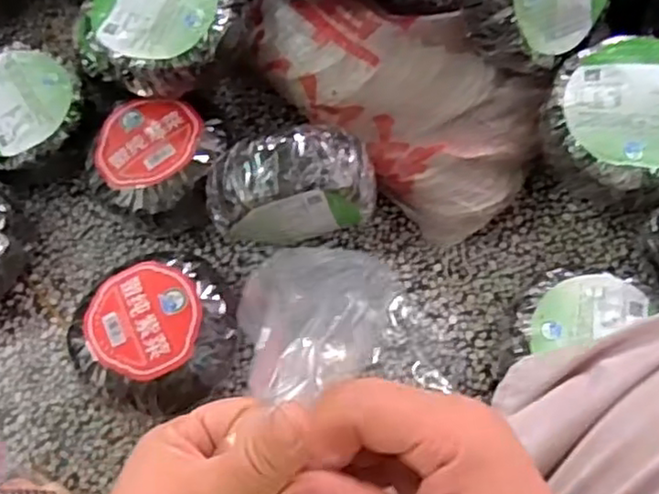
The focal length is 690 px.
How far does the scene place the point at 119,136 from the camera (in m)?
0.840

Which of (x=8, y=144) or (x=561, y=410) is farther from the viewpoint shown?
(x=8, y=144)

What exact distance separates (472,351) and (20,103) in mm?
641

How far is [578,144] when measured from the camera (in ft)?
2.528

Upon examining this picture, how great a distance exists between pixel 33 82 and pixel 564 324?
0.705 metres

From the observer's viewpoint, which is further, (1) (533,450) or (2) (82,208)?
(2) (82,208)

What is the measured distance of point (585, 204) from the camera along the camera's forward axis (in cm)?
90.1

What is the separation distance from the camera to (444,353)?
828 millimetres

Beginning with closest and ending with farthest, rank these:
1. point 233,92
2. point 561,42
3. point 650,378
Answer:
point 650,378, point 561,42, point 233,92

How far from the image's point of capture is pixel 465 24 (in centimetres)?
81.2

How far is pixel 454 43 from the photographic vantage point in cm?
83.9

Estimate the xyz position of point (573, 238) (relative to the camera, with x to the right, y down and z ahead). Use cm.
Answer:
(31.1, -1.1, 88.8)

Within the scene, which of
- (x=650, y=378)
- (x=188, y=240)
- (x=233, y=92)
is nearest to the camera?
(x=650, y=378)

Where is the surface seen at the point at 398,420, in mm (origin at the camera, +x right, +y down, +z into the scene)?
(26, 65, 257)

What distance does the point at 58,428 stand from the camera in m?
0.799

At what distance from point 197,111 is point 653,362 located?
1.999ft

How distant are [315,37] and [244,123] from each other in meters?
0.172

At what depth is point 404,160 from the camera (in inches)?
32.66

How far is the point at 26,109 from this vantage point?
2.779 feet

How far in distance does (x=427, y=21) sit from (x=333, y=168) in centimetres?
24.2

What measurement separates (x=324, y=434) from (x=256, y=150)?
0.510 m

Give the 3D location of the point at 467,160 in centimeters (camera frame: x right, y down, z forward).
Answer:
(16.6, -10.5, 83.1)

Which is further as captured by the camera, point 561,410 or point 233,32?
point 233,32
